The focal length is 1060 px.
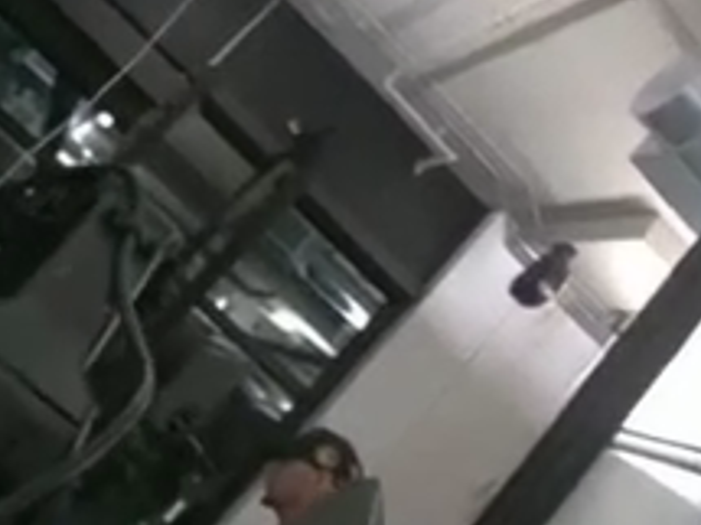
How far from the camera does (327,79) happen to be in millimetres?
5308

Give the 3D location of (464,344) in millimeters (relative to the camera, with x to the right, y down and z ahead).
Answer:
(570, 402, 5138)

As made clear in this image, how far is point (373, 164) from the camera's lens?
17.343ft

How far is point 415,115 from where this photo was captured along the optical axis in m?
5.214

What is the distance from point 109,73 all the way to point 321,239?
1.220m

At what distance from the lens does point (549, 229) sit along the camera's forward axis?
503.2 cm

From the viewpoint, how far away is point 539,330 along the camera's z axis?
16.988ft

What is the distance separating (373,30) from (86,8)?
1300 millimetres

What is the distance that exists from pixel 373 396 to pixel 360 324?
358 mm

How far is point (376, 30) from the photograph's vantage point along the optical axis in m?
5.068

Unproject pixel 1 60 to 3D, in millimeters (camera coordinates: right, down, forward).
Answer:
(-1520, -884, 4937)

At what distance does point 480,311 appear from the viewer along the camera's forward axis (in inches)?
203.49

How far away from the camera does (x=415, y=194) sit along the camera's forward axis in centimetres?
530.0

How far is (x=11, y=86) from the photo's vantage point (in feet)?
16.215

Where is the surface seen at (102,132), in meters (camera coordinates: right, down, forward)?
(-1.106, -0.584, 5.017)

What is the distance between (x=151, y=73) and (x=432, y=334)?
5.866ft
